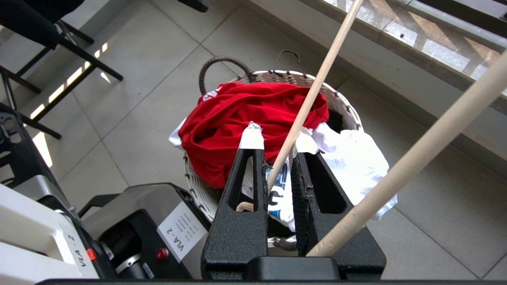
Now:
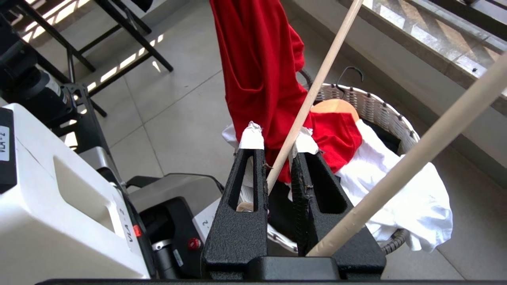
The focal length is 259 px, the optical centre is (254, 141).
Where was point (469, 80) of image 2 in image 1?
[400, 46]
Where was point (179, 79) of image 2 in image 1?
[130, 87]
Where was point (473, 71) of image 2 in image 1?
[400, 37]
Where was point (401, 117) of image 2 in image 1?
[336, 93]
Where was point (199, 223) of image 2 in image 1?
[163, 232]
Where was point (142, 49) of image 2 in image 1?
[87, 61]
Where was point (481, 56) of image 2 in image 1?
[406, 21]
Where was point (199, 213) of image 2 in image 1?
[161, 223]
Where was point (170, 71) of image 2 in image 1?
[120, 80]
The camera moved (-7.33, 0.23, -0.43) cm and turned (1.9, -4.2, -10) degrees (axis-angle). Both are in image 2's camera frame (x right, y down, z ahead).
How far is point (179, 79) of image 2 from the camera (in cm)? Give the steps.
Match in image 1: (130, 87)
Lens distortion: small
With the camera's turn undone = (130, 87) rotated by (-1.9, 4.2, 10) degrees = (163, 79)
Shift in x = 163 - 179 = -16 px
Pixels from centre = 163 - 254 = -91 px
Depth = (focal length * move right - pixels from centre * move ahead) / shift = (259 * (-7.33) - (-91) * (-0.43)) / (-16) = (-1898.47 - 39.13) / (-16) = -1937.6 / (-16) = 121.1 cm
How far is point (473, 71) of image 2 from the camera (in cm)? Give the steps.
Match in image 1: (400, 37)
Lens distortion: small
With the camera's turn undone = (400, 37) rotated by (-1.9, 4.2, 10) degrees = (440, 72)
Shift in x = 440 - 473 = -33 px
Pixels from centre = 440 - 254 = 186 px
Depth = (focal length * move right - pixels from centre * move ahead) / shift = (259 * (-7.33) - 186 * (-0.43)) / (-33) = (-1898.47 - (-79.98)) / (-33) = -1818.49 / (-33) = 55.1 cm
